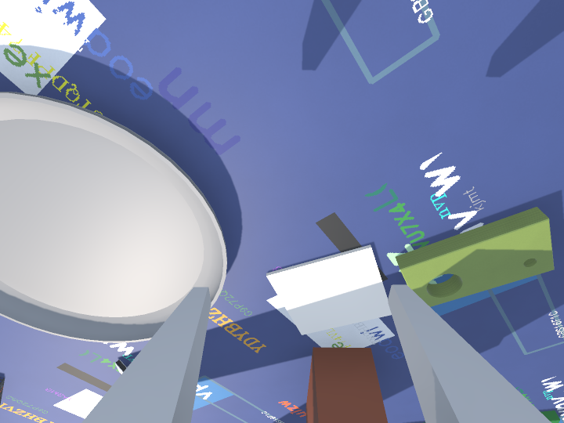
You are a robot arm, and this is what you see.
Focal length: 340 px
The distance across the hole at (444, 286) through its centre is 2 cm.
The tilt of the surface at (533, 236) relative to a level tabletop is 0°.
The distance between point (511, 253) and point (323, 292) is 12 cm.
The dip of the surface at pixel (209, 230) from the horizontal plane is 24°.
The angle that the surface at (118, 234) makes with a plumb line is 90°.
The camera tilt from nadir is 36°.
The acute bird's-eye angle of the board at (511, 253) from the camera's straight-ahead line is 61°.
